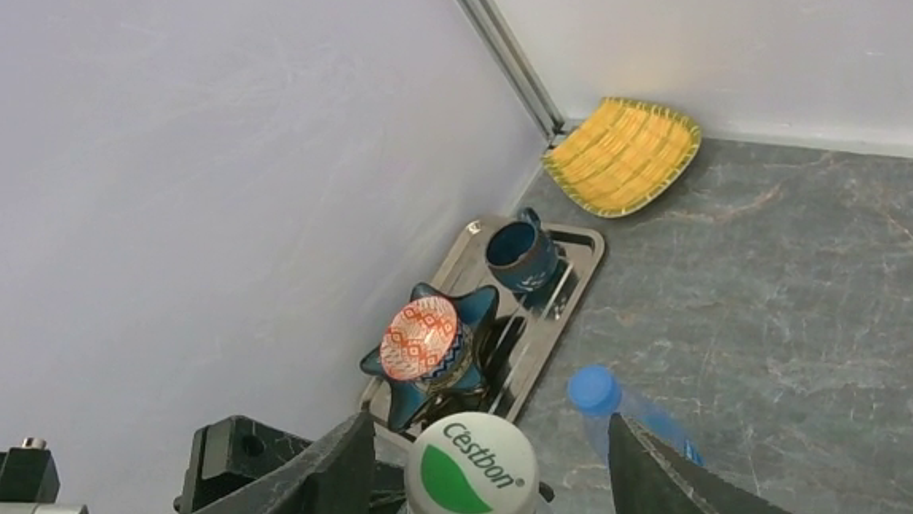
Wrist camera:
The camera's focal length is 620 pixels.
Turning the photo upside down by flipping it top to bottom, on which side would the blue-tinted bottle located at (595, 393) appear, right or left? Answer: right
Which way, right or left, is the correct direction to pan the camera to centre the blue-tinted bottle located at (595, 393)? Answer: right
